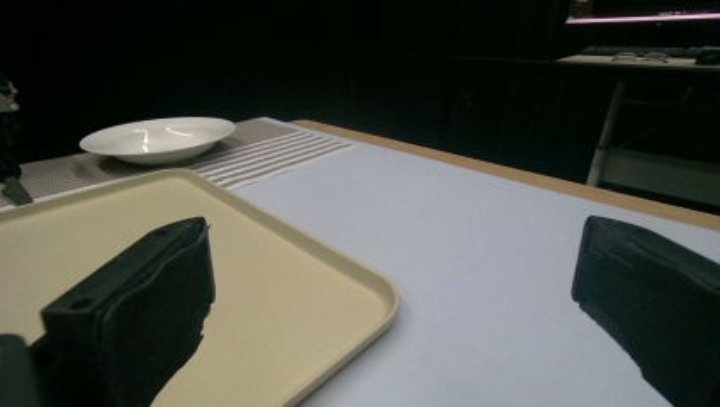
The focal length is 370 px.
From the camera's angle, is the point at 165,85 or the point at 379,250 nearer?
the point at 379,250

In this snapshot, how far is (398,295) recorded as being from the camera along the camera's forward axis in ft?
0.825

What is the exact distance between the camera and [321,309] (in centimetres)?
25.5

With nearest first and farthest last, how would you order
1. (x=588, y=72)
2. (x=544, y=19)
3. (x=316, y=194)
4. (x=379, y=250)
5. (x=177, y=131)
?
(x=379, y=250)
(x=316, y=194)
(x=177, y=131)
(x=588, y=72)
(x=544, y=19)

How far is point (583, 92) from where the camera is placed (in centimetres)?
151.2

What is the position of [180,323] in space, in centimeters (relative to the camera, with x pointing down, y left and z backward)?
(2.4, 3.6, -7.4)

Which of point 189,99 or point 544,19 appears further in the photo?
point 544,19

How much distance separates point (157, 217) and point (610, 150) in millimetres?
1679

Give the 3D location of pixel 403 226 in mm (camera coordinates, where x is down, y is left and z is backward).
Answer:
(21, -44, -363)

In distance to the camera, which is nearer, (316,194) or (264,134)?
(316,194)

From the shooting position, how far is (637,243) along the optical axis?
7.5cm

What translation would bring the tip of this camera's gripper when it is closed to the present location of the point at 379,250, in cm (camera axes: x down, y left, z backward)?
(3.2, -0.9, -21.2)

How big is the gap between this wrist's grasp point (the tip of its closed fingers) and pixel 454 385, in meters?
0.137

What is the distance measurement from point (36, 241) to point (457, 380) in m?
0.379

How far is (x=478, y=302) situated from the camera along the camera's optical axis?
10.39 inches

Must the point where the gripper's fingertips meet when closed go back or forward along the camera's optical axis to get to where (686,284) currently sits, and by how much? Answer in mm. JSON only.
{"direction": "back", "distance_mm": 48}

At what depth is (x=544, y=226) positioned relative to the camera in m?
0.365

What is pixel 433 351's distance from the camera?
22.4 centimetres

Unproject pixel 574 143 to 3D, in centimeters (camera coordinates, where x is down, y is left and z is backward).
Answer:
(-26.5, -93.5, -158.4)

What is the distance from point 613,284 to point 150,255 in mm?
95

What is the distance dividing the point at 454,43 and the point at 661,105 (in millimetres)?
872

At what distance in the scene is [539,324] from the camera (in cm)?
24.5

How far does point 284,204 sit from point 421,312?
0.213 metres

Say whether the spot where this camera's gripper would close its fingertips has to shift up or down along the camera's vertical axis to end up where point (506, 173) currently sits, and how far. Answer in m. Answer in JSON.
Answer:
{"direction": "up", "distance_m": 0.050}

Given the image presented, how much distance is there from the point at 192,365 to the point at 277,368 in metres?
0.050

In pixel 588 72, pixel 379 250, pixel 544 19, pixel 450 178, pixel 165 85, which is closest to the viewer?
pixel 379 250

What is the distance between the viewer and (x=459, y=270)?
29.9 centimetres
